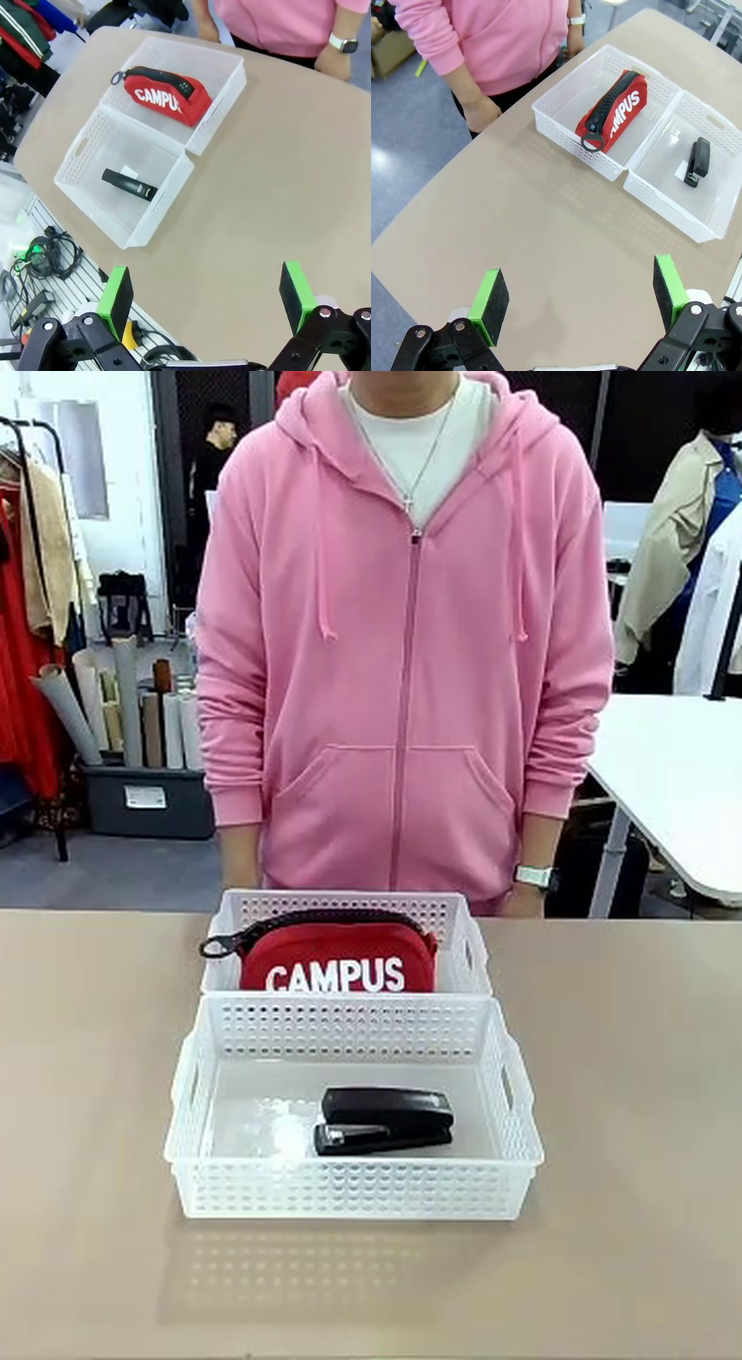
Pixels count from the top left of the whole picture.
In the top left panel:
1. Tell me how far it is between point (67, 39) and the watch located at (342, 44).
approx. 313.7 centimeters
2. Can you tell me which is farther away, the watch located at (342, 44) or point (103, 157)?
point (103, 157)
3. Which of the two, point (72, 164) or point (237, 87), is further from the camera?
point (72, 164)
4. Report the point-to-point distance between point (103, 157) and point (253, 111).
approx. 37.7 centimeters
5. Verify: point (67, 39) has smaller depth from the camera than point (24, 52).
no
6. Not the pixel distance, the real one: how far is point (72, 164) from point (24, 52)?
approx. 139.1 centimeters
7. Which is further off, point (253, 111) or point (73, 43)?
point (73, 43)
